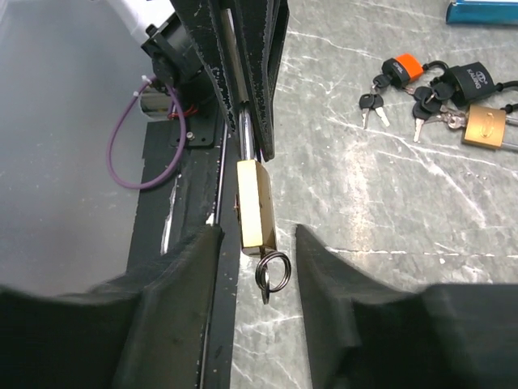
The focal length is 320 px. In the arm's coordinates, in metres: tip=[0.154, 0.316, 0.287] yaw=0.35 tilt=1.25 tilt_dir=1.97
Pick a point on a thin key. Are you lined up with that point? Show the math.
Thin key: pixel (378, 100)
Spot straight below the gripper: (253, 232)
Error right in the picture ≈ 0.135 m
Error up in the picture ≈ 0.260 m
Picture right, in the arm's axes = (cos(yaw), sin(yaw)) = (cos(0.35), sin(0.35)) = (0.939, 0.343)
Picture up, in the arm's axes = (-sin(yaw), cos(yaw)) = (-0.343, 0.939)
Move = error right · picture right + error up · picture up = 0.135 · (0.939, 0.343) + 0.260 · (-0.343, 0.939) = (0.038, 0.290) m
Target = tip + move = (0.154, 0.316) + (0.038, 0.290) = (0.192, 0.606) m
Length of the move = √(0.038² + 0.290²) = 0.292 m
Lined up (within 0.02 m)? 0.292 ≥ 0.02, so no
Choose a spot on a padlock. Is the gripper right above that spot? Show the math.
Padlock: pixel (486, 123)
Spot straight below the gripper: (253, 232)
Error right in the picture ≈ 0.268 m
Error up in the picture ≈ 0.204 m
Picture right, in the arm's axes = (cos(yaw), sin(yaw)) = (cos(0.35), sin(0.35)) = (0.939, 0.343)
Picture up, in the arm's axes = (-sin(yaw), cos(yaw)) = (-0.343, 0.939)
Move = error right · picture right + error up · picture up = 0.268 · (0.939, 0.343) + 0.204 · (-0.343, 0.939) = (0.182, 0.283) m
Target = tip + move = (0.154, 0.316) + (0.182, 0.283) = (0.336, 0.599) m
Length of the move = √(0.182² + 0.283²) = 0.336 m
Lined up (within 0.02 m)? 0.336 ≥ 0.02, so no
